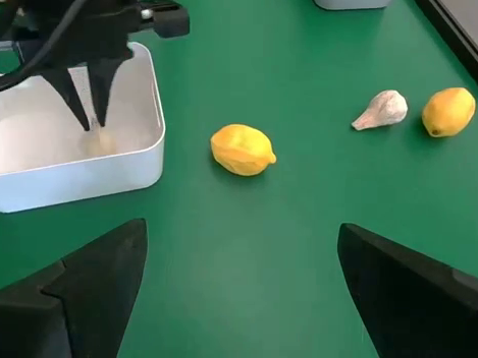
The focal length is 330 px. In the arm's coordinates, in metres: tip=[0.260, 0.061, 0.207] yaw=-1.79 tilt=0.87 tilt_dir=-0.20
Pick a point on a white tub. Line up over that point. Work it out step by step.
White tub: pixel (41, 144)
Where the gripper would land: (231, 313)
Offset right in the image ≈ -0.209 m
Offset up in the image ≈ 0.171 m
Image right, in the arm's axes = (cos(yaw), sin(yaw)) = (cos(-1.79), sin(-1.79)) = (-0.217, -0.976)
Image up, in the arm's axes = (-sin(yaw), cos(yaw)) = (0.976, -0.217)
Move = offset right × image right + offset up × image up = -0.209 × (-0.217, -0.976) + 0.171 × (0.976, -0.217) = (0.212, 0.167) m
New position = tip + move = (0.260, 0.061) + (0.212, 0.167) = (0.472, 0.228) m
Distance to move = √(0.212² + 0.167²) = 0.270 m
Already lined up (within 0.02 m)? 0.270 ≥ 0.02, so no
